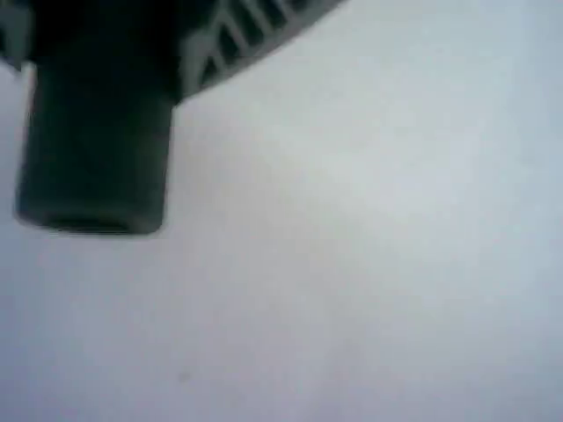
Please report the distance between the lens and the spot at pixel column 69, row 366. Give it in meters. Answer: Around 0.173 m.
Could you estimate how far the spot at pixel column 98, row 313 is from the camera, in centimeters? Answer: Around 16.5 cm.
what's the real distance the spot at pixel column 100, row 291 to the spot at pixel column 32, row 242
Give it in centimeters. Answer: Around 3.2 cm.
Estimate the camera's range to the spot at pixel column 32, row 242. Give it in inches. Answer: Around 6.2 in.
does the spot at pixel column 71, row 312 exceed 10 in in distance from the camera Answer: No.
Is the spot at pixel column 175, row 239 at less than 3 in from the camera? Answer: No.
